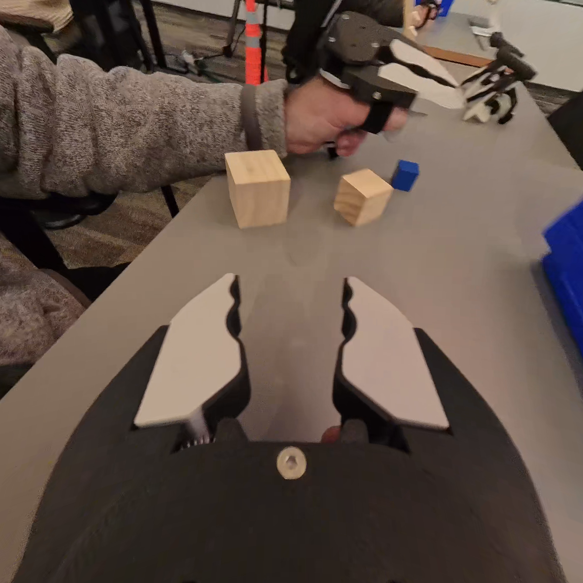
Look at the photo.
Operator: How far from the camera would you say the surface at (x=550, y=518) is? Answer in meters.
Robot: 0.143 meters.
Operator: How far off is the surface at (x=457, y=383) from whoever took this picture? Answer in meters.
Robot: 0.072 meters.
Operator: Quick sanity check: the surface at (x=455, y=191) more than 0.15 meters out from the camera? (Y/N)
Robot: Y.
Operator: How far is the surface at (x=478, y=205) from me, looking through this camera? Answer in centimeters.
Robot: 31.8 centimeters.
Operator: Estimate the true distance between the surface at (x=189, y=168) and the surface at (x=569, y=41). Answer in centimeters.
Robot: 544.7 centimeters.
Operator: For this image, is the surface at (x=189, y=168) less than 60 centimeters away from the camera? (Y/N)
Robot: Y.
